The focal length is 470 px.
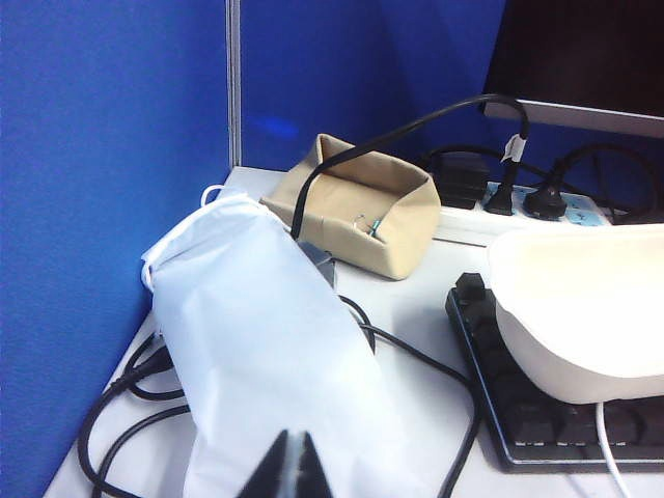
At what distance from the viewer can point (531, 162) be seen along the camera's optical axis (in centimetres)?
54.1

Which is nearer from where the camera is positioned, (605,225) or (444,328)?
(444,328)

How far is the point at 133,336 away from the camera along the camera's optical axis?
31.1 centimetres

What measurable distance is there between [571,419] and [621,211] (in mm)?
393

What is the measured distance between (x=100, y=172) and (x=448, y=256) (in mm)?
301

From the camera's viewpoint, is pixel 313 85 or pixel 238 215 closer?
pixel 238 215

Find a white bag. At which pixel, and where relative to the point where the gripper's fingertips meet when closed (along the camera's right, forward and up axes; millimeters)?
[260,352], offset (-30, 139, -13)

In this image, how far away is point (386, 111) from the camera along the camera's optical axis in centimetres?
53.0

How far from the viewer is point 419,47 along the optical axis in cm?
49.4

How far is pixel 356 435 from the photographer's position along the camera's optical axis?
22.3 centimetres

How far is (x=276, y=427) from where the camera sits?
0.214 m

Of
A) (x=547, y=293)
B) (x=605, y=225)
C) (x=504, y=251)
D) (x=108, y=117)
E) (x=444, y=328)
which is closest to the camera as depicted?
(x=108, y=117)

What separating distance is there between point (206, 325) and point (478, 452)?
0.544 ft

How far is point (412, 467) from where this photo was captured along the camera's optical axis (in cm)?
22.2

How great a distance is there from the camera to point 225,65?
494 mm

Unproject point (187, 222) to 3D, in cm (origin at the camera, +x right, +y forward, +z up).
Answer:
(-10.6, 32.6, 1.9)

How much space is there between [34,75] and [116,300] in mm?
137

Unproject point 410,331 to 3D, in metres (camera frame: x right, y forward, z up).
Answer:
(0.051, 0.345, -0.060)
